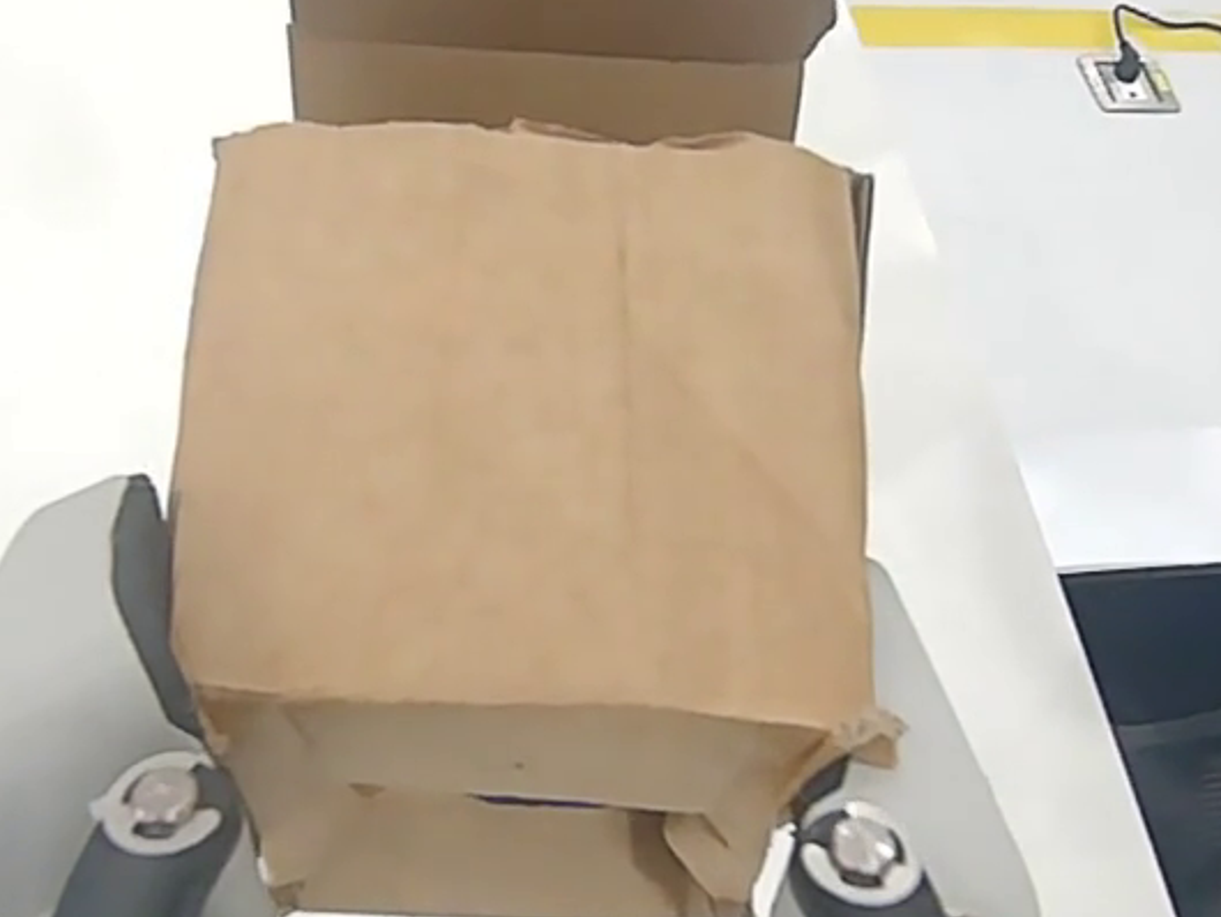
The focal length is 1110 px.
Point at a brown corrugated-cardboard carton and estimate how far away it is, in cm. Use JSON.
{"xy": [524, 422], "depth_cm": 11.1}
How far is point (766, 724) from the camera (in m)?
0.103
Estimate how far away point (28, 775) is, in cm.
9.7
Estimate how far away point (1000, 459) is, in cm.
46.8
